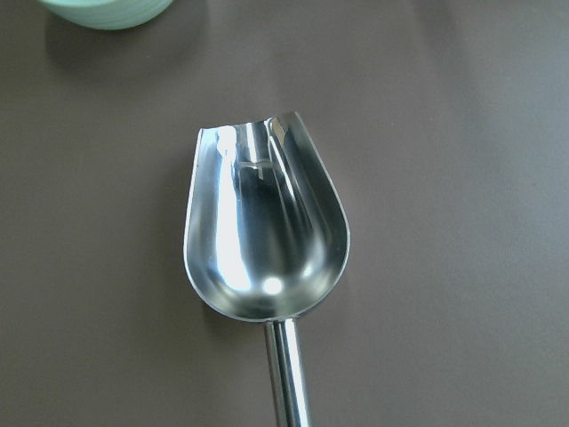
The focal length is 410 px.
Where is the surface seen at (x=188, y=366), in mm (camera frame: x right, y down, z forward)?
(-62, 99, 263)

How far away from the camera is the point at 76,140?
0.308 metres

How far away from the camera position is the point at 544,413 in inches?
9.48

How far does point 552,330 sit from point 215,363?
21.0 cm

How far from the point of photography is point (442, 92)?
0.967 feet

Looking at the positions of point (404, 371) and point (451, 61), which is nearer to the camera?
point (404, 371)

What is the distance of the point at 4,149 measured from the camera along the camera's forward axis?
12.22 inches

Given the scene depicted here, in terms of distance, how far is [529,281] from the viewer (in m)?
0.260

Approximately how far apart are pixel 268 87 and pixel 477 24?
6.44 inches

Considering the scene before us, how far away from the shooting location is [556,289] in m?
0.257

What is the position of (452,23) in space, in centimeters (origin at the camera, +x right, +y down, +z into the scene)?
(12.5, -14.1, 30.7)

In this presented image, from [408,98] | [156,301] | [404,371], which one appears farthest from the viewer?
[408,98]

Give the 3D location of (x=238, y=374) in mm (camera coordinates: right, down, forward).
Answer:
(-30, 103, 259)

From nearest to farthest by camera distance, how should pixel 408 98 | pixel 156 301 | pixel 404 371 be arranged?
pixel 404 371, pixel 156 301, pixel 408 98

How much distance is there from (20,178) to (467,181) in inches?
12.61

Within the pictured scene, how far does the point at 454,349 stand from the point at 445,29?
0.228 meters

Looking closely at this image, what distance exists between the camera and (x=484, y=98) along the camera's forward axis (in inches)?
11.48

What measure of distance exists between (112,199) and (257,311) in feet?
0.461

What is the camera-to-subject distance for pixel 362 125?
293mm

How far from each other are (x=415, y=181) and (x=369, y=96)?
0.071 m

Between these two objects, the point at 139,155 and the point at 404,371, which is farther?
the point at 139,155

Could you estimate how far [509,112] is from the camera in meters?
0.288
